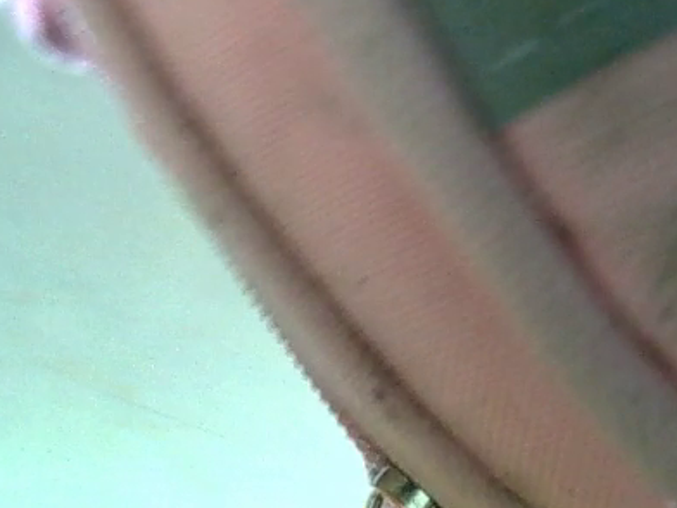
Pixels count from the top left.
Prompt: Check: the spot at [366, 387] nearer than 5 inches to camera? Yes or no?
Response: Yes.

Prompt: Check: the spot at [322, 482] nearer than 3 inches to camera? Yes or no?
Response: No.

Prompt: Check: the spot at [125, 320] nearer than 5 inches to camera? Yes or no?
Response: No.

Prompt: Check: the spot at [215, 379] nearer than 9 inches to camera? Yes or no?
Response: Yes.

Prompt: Check: the spot at [311, 323] nearer than 4 inches to camera? Yes or no?
Response: Yes.

